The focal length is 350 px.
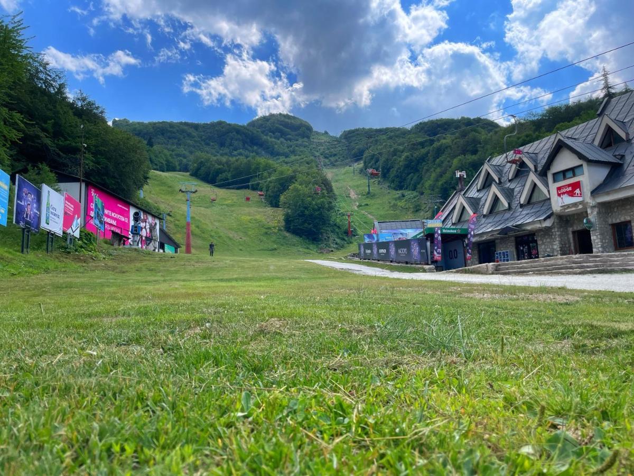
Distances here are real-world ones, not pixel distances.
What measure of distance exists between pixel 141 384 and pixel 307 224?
245 ft

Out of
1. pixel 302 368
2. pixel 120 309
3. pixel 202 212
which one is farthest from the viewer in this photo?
pixel 202 212

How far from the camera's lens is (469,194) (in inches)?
1302

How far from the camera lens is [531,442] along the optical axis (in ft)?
4.95

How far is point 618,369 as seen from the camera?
8.21 feet

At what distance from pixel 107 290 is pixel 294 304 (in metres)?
8.02

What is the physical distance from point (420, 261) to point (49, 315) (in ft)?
90.0

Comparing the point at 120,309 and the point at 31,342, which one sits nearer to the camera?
the point at 31,342

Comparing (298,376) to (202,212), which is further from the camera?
(202,212)

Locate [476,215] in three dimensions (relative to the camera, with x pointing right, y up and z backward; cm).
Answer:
(1246, 176, -2766)

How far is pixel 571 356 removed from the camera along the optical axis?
2.89 m

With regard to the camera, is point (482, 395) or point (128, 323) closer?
point (482, 395)

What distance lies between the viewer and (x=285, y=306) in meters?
5.99

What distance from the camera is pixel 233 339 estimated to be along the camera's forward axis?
3338mm

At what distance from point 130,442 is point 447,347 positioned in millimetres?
2426

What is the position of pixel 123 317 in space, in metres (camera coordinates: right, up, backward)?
(-2.76, -1.13, -5.06)

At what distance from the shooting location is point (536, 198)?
2477 centimetres

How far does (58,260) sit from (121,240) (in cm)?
1900

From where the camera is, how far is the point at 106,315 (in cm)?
531

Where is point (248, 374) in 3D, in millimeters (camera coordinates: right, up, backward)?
(-443, -880, -2287)

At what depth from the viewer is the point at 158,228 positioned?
160 feet

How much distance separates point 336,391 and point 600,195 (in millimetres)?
23517

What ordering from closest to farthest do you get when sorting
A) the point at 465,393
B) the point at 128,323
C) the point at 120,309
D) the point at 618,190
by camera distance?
the point at 465,393 → the point at 128,323 → the point at 120,309 → the point at 618,190
